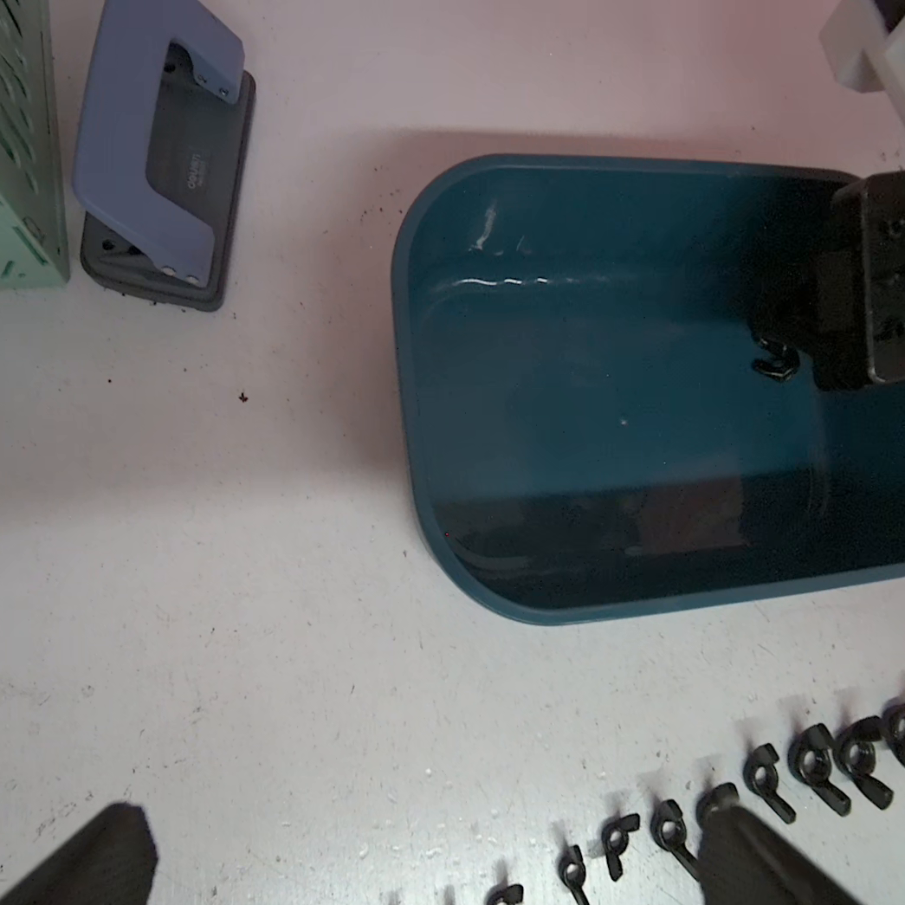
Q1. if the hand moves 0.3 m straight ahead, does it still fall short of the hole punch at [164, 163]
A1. No

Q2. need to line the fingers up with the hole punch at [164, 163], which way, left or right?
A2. Left

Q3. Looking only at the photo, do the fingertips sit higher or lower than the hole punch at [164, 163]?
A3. Lower

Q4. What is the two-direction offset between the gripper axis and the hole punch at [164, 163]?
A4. Left by 0.107 m, up by 0.100 m

